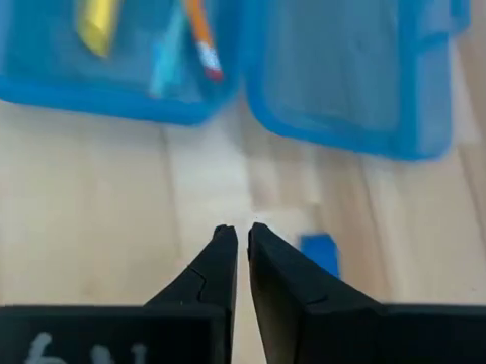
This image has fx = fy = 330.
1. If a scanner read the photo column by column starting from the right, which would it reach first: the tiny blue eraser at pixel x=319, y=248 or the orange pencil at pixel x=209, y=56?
the tiny blue eraser
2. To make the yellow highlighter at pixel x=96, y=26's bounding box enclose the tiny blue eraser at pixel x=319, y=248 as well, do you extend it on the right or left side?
right
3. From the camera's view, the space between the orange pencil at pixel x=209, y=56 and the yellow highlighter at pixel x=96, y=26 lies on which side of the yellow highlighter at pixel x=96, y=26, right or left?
right
